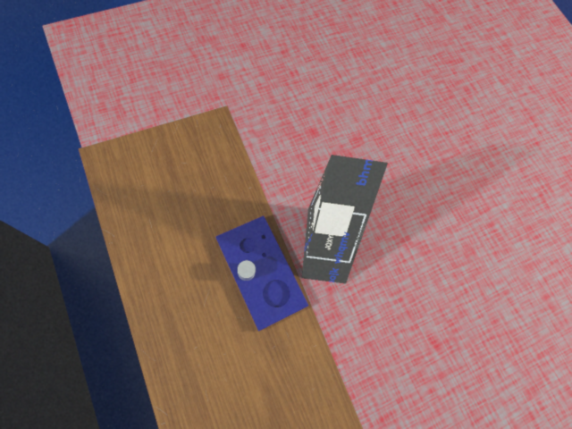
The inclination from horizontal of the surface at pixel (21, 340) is 90 deg.
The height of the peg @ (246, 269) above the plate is 2 cm.
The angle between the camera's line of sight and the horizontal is 70 deg.
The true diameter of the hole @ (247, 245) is 2 cm.
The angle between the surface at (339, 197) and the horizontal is 59 deg.
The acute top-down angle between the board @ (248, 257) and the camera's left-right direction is 64 deg.
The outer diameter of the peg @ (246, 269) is 2 cm.
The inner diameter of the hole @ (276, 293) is 3 cm.
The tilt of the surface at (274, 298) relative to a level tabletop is 0 deg.
